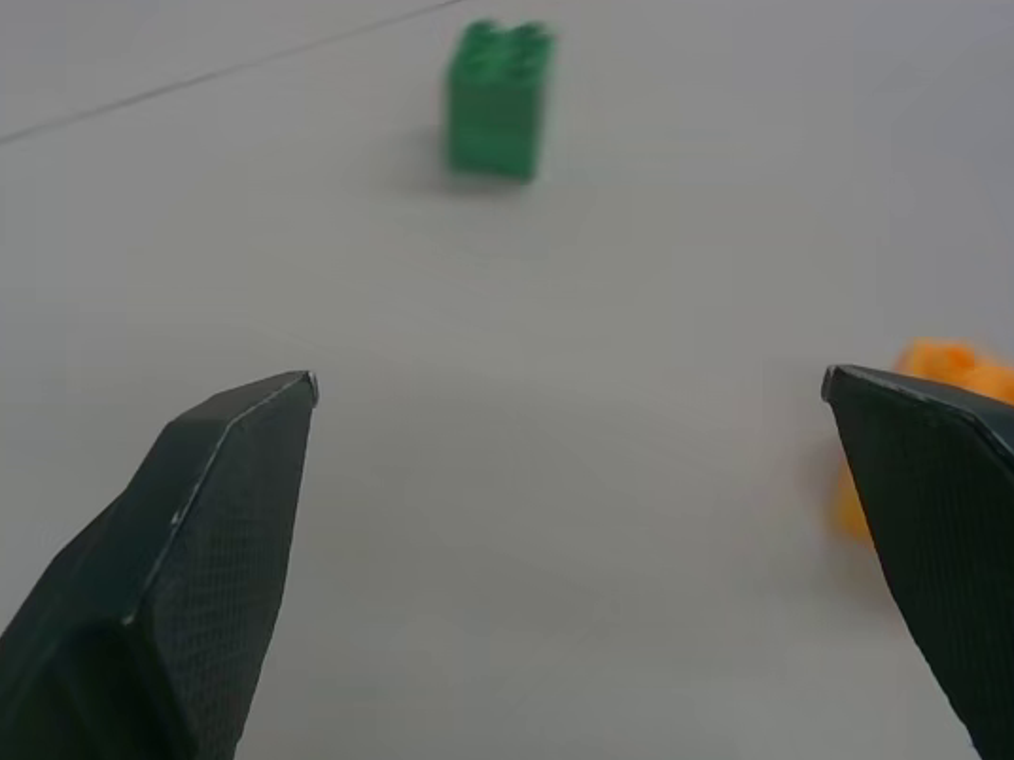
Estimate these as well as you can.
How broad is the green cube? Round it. Probably around 3 cm.
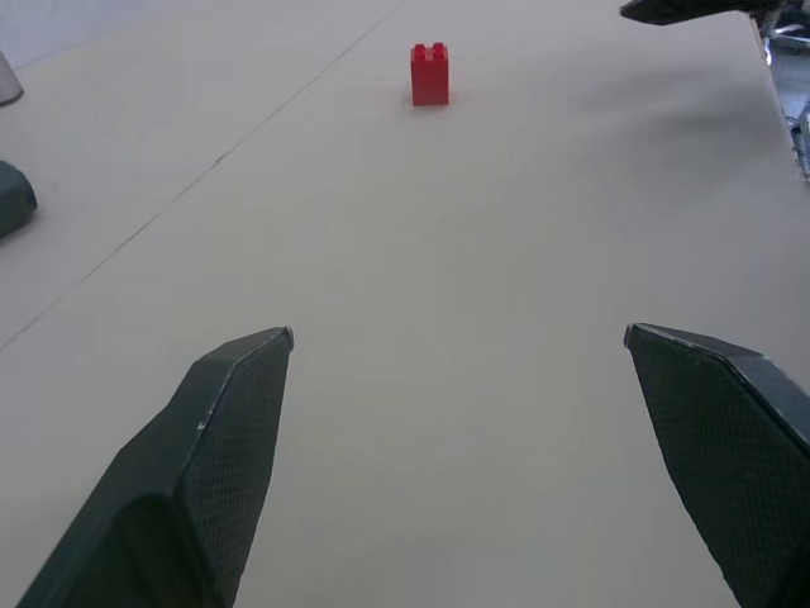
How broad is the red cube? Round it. Probably around 3 cm.
